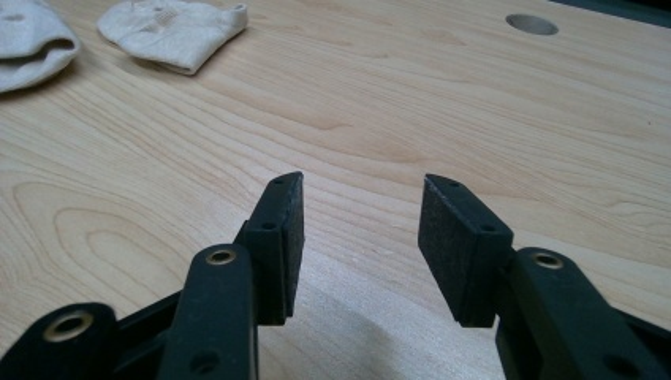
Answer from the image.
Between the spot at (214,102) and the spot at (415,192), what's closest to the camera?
the spot at (415,192)
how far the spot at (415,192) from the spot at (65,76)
232 mm
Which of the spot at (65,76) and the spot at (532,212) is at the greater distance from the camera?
the spot at (65,76)
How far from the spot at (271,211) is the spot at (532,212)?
141 mm
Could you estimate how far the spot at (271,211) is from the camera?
81 mm
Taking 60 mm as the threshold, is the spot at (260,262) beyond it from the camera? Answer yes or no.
yes
